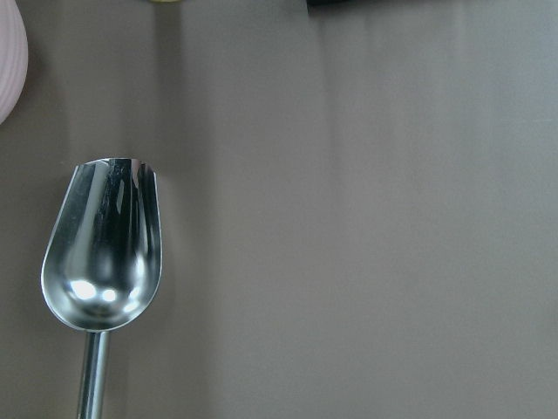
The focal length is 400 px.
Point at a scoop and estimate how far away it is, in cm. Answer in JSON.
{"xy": [102, 254], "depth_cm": 33.0}
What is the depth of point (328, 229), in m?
0.365
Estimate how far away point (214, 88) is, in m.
0.362
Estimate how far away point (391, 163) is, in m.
0.364
